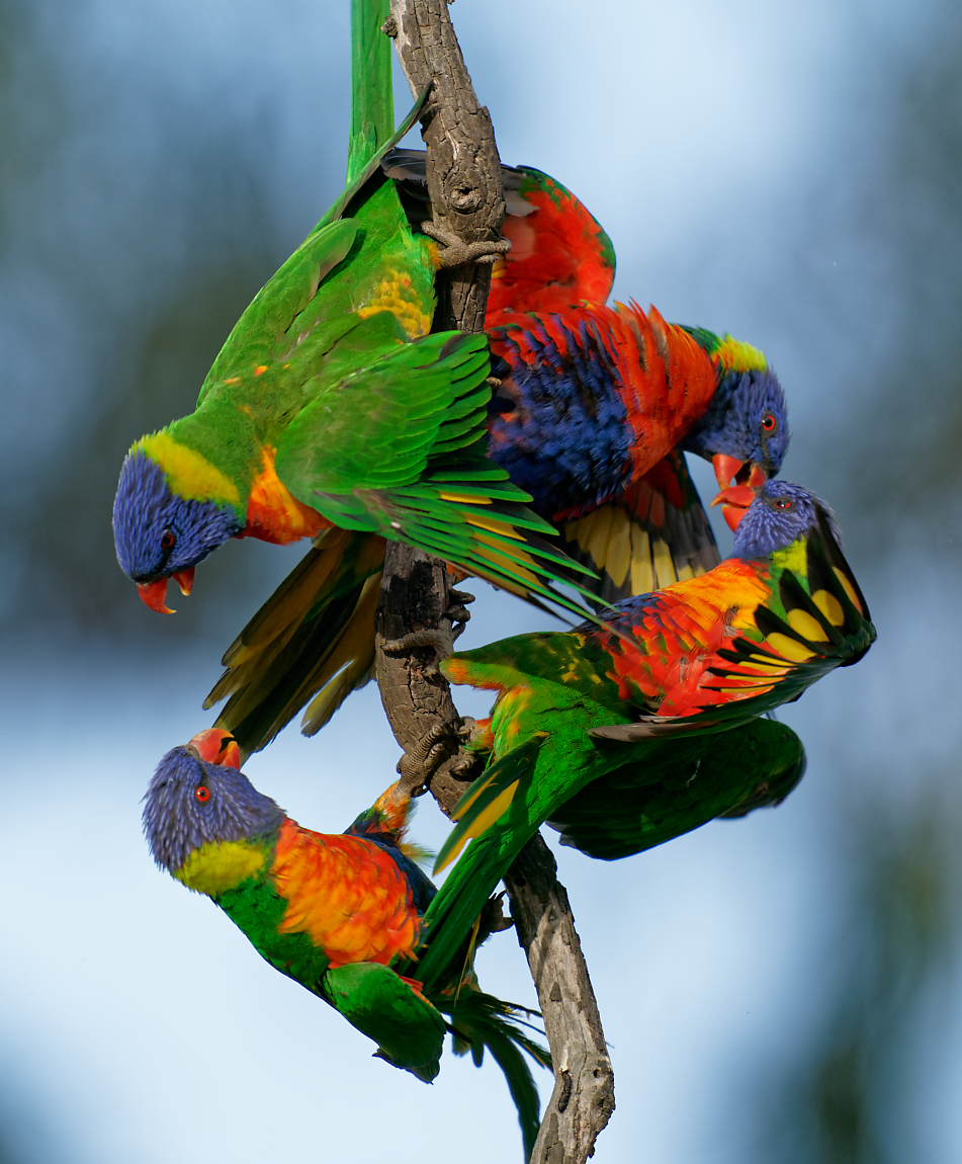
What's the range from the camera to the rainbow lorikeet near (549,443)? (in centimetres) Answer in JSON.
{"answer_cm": 47.9}
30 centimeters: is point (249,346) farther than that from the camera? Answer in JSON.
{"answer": true}
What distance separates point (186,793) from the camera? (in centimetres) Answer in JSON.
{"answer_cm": 41.3}
